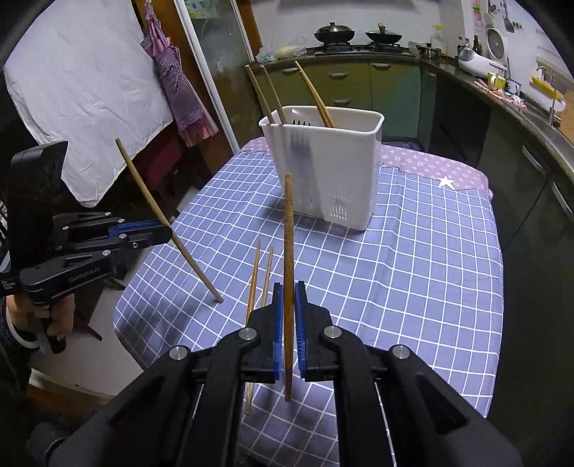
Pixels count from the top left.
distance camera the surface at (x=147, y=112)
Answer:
approx. 885mm
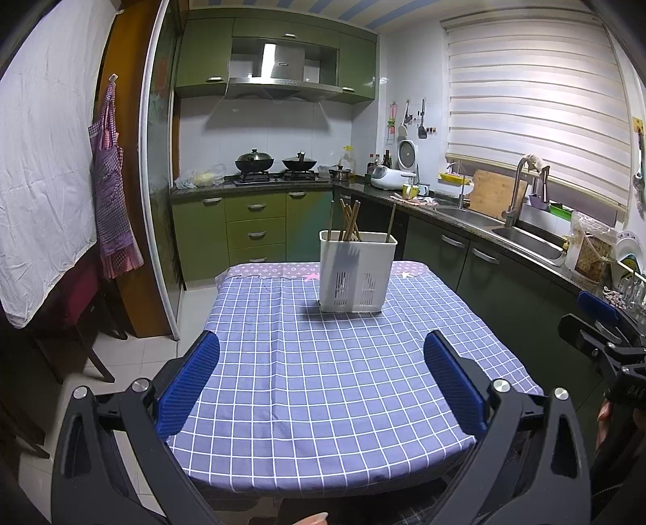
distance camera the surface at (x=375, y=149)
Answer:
approx. 2079mm
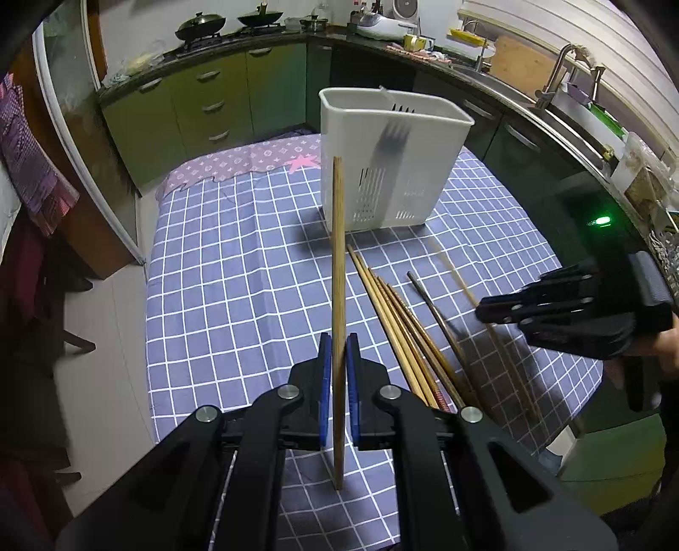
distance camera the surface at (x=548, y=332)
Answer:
approx. 130mm
